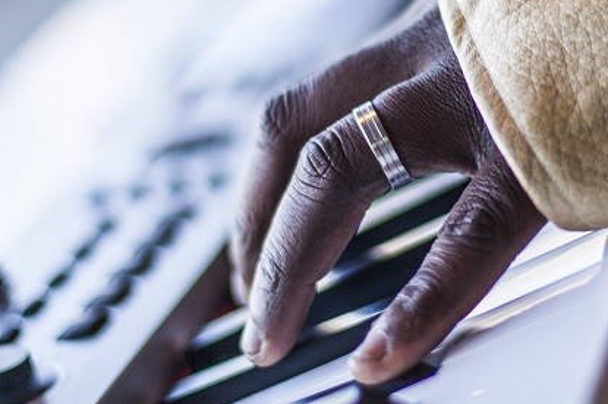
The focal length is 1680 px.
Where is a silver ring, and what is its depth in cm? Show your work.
Location: (381, 145)
Endpoints: (359, 106), (403, 185)
Size in pixels = sqrt((403 - 359)^2 + (185 - 106)^2) = 90 px
True size: about 2.3 cm
Distance = focal length * true size / size in pixels = 1680 * 2.3 / 90 = 42.9 cm
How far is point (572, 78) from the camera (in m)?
0.384
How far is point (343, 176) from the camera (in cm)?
42.8
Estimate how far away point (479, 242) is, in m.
0.400
